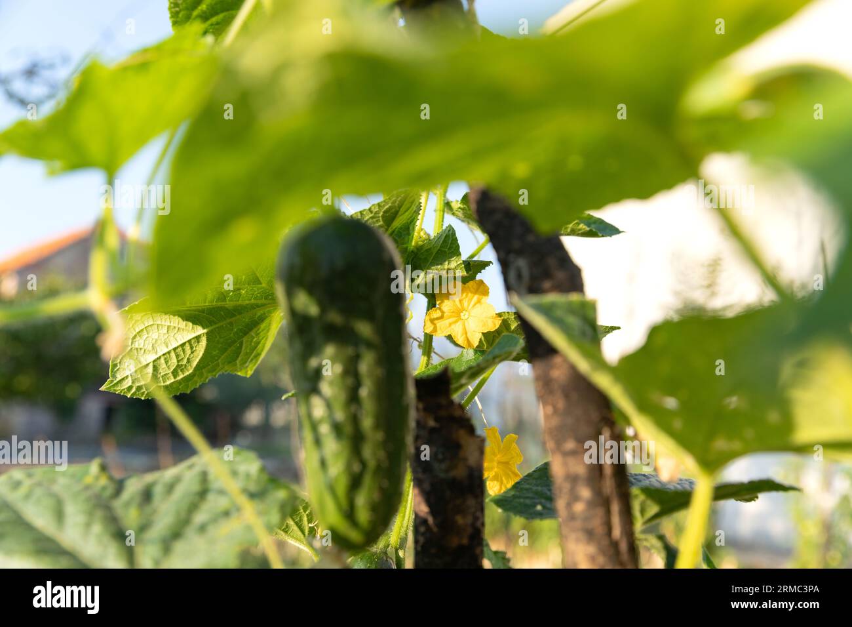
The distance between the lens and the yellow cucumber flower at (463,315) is 620 millimetres.
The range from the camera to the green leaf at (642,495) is 466 millimetres.
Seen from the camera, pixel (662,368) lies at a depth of 376 millimetres.
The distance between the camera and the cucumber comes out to 382 millimetres.
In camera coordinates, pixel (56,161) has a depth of 387 millimetres.
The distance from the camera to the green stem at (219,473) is 385 millimetres.
